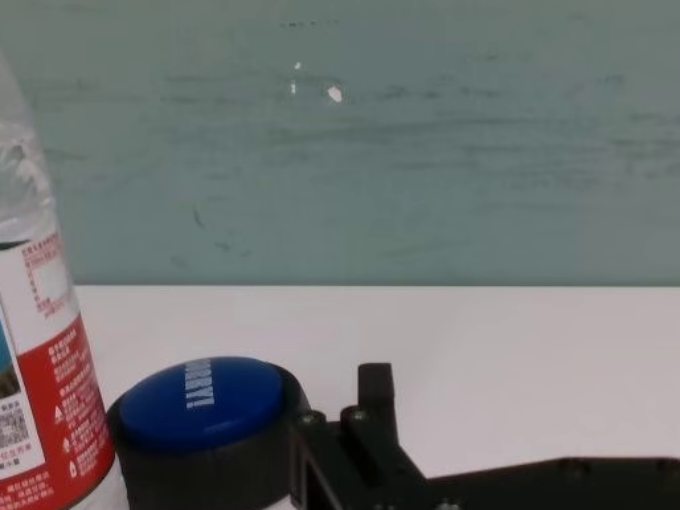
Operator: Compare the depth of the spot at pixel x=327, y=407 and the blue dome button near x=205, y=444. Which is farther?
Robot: The spot at pixel x=327, y=407
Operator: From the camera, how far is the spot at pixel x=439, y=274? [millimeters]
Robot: 508 mm
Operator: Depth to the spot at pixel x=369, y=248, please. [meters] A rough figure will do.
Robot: 0.52 m
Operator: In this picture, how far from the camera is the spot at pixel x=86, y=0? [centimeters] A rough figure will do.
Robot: 52 cm
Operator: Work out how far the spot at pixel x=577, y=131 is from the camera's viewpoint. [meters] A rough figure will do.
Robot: 0.46 m
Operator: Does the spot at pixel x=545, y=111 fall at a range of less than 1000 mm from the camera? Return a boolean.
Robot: True
